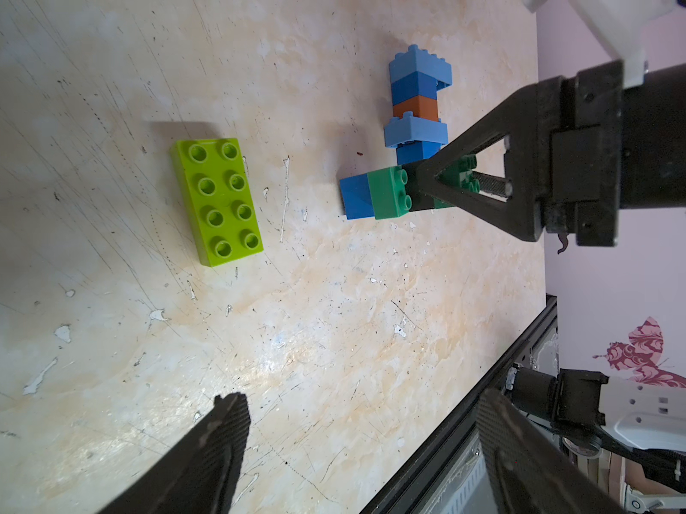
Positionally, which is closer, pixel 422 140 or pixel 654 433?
pixel 422 140

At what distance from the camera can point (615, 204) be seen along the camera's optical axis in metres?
0.113

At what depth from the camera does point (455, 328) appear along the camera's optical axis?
371mm

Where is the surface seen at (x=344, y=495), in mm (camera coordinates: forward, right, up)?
(255, 2, -193)

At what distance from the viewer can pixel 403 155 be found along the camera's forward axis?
27.6 cm

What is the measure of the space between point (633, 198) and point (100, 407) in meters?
0.266

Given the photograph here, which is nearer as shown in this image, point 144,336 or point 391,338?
point 144,336

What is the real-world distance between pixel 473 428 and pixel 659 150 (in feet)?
1.309

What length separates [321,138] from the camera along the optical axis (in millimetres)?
225

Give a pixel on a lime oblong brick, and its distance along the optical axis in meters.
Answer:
(218,200), 0.160 meters

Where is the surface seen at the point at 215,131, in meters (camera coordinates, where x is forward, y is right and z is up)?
(0.176, -0.077, 0.071)

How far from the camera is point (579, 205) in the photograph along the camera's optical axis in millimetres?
124

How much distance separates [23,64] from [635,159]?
0.263 m

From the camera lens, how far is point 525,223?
14.0cm

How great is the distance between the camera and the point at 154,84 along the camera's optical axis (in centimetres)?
15.6

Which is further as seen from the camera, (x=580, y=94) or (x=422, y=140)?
(x=422, y=140)

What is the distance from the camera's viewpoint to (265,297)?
0.201m

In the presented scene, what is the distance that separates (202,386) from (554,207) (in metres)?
0.214
